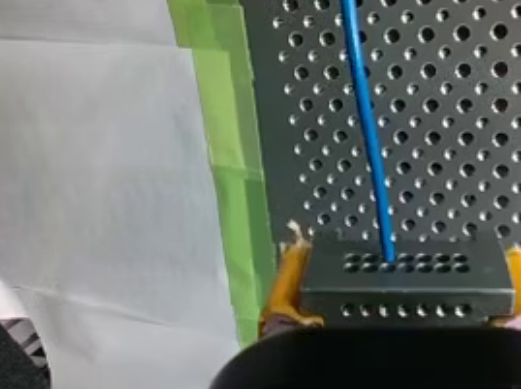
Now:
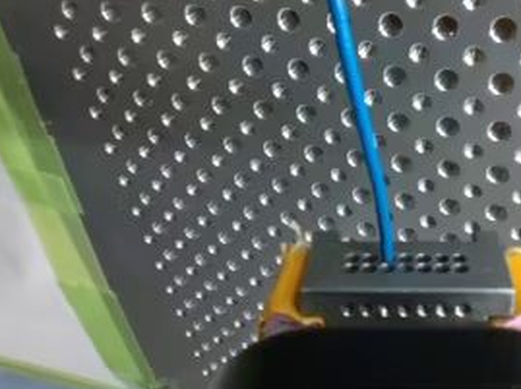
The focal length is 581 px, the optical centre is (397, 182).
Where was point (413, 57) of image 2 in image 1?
out of view
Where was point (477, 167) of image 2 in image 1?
out of view
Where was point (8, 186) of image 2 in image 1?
[231, 330]
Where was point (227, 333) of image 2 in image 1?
out of view
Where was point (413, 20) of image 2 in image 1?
out of view
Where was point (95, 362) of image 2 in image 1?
out of view
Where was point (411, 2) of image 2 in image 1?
out of view
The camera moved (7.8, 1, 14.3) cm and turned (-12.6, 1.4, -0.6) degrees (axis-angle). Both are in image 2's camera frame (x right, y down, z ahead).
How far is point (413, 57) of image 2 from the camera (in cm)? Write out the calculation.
Same point in image 1: out of view, so can't triangulate
Depth by eye ≈ 21.5 cm
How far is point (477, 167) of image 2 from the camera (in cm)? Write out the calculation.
Same point in image 1: out of view, so can't triangulate
Depth by eye ≈ 23.6 cm
